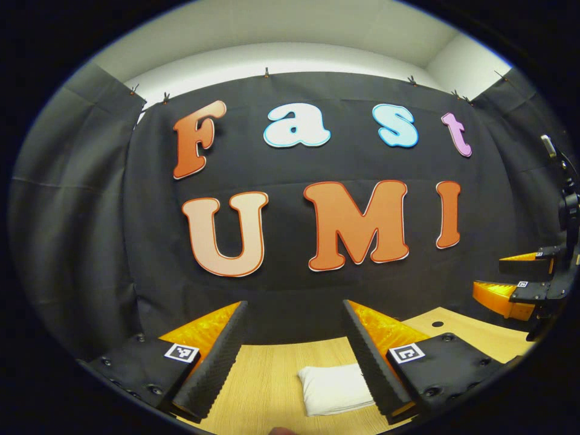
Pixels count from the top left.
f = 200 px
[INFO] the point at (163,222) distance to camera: 59.7 cm
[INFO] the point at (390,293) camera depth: 59.2 cm
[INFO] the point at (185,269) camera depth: 59.7 cm
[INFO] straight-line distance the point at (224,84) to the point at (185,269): 84.6 cm
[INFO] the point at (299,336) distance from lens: 60.2 cm
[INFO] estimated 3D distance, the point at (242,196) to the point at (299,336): 61.5 cm
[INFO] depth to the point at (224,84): 59.6 cm
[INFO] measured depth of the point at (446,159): 55.1 cm
